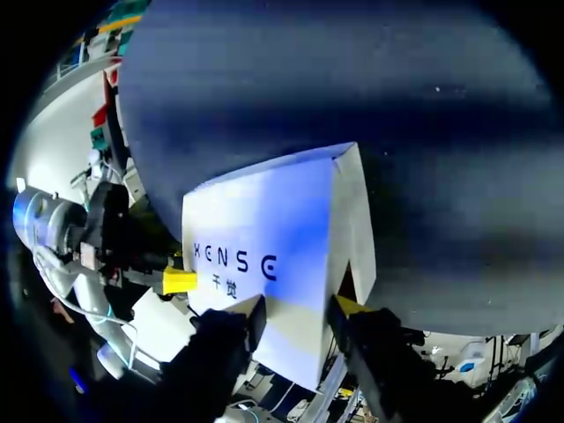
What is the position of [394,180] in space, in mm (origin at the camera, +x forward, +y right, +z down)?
(115, 71, -32)

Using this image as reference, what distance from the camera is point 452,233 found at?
107 mm

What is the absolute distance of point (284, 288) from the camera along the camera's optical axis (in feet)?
0.326

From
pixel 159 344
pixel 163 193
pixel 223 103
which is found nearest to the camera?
pixel 223 103

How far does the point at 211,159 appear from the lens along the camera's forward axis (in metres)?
0.204

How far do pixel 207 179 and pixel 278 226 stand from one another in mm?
188

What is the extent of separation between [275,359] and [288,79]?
205mm

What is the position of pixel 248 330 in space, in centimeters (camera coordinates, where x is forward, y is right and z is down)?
(7.1, -2.1, 4.7)

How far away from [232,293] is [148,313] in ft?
12.055

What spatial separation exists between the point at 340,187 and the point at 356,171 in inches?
1.22

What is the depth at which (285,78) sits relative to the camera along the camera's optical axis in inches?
4.21

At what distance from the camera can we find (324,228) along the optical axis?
0.085m

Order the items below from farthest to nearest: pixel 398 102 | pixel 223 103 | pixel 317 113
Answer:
1. pixel 223 103
2. pixel 317 113
3. pixel 398 102

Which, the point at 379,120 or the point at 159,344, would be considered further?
the point at 159,344

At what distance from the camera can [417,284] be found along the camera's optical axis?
0.503 feet

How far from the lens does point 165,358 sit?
2128 mm

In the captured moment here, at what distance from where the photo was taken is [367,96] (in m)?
0.090

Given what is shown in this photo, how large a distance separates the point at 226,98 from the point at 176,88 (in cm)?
11.2

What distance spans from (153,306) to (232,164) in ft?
12.035

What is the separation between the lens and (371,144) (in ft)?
0.360

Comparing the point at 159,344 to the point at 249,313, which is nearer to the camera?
the point at 249,313

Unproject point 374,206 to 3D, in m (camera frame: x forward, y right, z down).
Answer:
(0.136, 0.063, -0.015)
